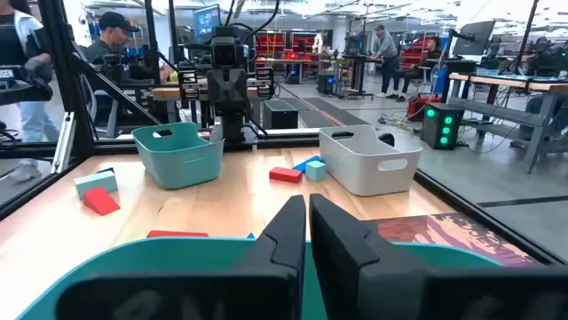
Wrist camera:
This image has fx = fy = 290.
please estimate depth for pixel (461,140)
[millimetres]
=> I'd say 3525 mm.
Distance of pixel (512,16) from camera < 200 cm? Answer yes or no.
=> no
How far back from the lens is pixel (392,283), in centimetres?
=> Looks like 4.8 cm.
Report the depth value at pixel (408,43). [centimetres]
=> I'd say 496.7 cm.
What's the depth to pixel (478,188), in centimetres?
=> 233.7 cm.
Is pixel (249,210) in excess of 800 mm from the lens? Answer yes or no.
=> no
